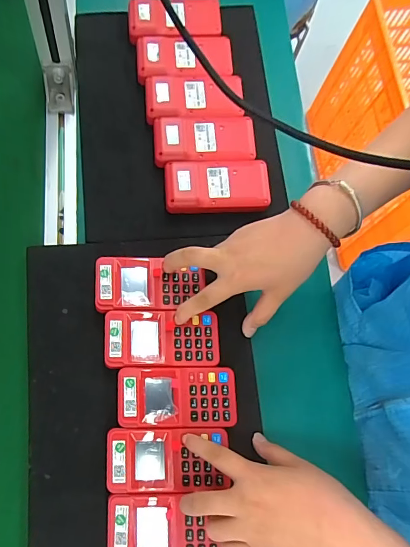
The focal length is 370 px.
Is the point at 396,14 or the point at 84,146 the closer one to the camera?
the point at 84,146

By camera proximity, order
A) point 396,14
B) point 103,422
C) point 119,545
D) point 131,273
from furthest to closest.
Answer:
point 396,14 → point 131,273 → point 103,422 → point 119,545

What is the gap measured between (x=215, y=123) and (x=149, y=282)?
0.729 feet

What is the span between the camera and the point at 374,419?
379mm

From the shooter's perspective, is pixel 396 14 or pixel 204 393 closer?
pixel 204 393

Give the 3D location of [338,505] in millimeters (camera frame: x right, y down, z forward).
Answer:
(96, 173, 272)

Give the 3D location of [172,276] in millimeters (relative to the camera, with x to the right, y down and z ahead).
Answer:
(-40, 7, 417)

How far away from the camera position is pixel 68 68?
49.4cm

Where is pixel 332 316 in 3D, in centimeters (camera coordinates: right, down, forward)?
(13.8, 5.5, 45.6)

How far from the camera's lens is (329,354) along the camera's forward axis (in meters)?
0.445

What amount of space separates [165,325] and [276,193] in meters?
0.214

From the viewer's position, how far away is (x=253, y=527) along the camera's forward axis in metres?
0.286

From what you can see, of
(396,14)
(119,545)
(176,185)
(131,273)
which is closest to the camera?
(119,545)

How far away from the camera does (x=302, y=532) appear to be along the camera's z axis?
269mm

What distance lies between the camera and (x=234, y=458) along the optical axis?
1.047 ft

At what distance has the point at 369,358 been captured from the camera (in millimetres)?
384

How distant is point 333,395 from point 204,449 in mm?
177

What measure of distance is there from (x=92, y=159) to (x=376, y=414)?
429mm

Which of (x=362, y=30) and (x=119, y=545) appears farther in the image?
(x=362, y=30)

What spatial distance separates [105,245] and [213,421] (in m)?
0.235

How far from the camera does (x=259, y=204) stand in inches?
18.61

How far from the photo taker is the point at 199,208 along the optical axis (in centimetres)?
46.3

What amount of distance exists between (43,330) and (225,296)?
0.199m
